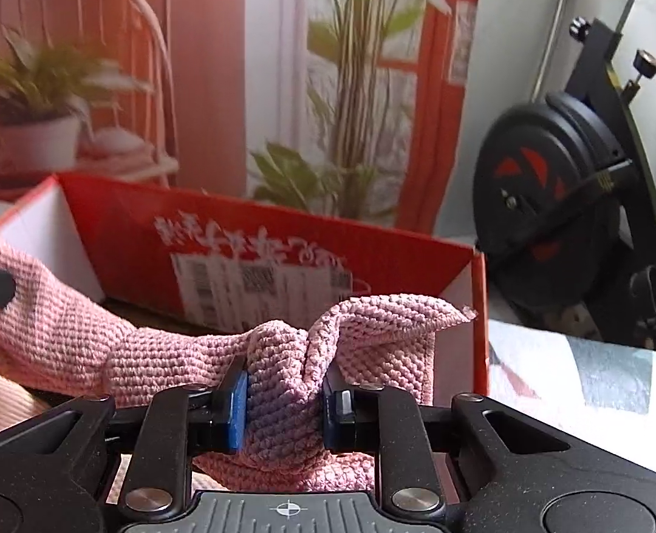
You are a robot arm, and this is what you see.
| pixel (27,155) camera distance (inches) | 23 |
| pixel (27,155) → pixel (545,116) length (inches) | 39 |
| pixel (151,219) vs pixel (30,524) nearer | pixel (30,524) |
| camera range to pixel (359,441) (inches) | 4 |
| distance camera to pixel (305,31) (inches) | 24 |
